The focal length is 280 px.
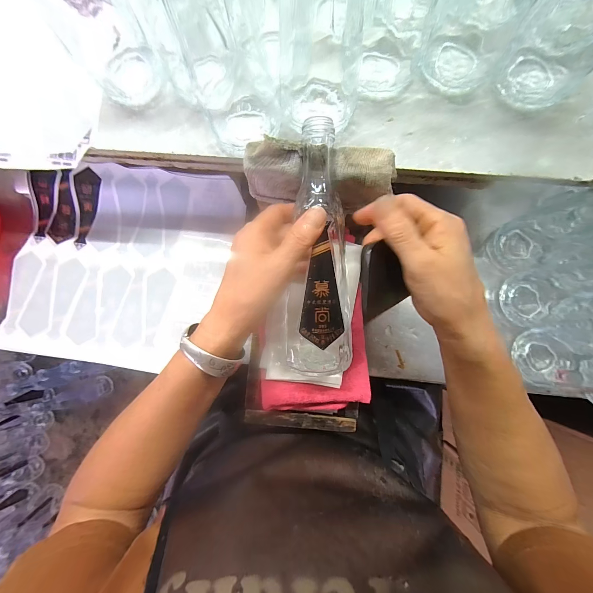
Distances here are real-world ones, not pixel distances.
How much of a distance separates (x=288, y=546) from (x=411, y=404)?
30.6 cm

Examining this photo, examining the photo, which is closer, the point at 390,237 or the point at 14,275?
the point at 390,237

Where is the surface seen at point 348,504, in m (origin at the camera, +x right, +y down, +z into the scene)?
(0.042, 0.169, 0.226)

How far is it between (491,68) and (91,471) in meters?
0.485

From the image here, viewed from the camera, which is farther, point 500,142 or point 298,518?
point 500,142

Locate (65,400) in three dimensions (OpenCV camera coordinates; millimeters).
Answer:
(-635, 285, 760)

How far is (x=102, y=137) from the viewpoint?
27.5 cm

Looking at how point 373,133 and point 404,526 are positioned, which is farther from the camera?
point 373,133

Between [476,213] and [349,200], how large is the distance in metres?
0.218

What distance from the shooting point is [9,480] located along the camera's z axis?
2.734 ft

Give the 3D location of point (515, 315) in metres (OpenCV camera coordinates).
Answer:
(0.265, 0.023, 0.335)

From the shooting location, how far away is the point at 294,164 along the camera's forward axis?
22.9cm

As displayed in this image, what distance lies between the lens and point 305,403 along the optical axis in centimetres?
27.2

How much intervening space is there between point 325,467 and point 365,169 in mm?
273

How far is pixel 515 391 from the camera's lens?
0.664 feet

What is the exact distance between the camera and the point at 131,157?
0.919ft

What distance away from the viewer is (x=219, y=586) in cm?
16.3

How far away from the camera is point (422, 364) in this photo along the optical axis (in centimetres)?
33.7

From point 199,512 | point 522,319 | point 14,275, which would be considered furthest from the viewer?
point 14,275

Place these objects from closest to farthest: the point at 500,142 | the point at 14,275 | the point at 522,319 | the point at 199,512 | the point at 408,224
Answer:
the point at 408,224
the point at 199,512
the point at 500,142
the point at 522,319
the point at 14,275

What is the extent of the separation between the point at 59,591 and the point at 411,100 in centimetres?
44.9

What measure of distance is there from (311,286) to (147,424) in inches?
6.78

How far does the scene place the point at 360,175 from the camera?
0.739ft
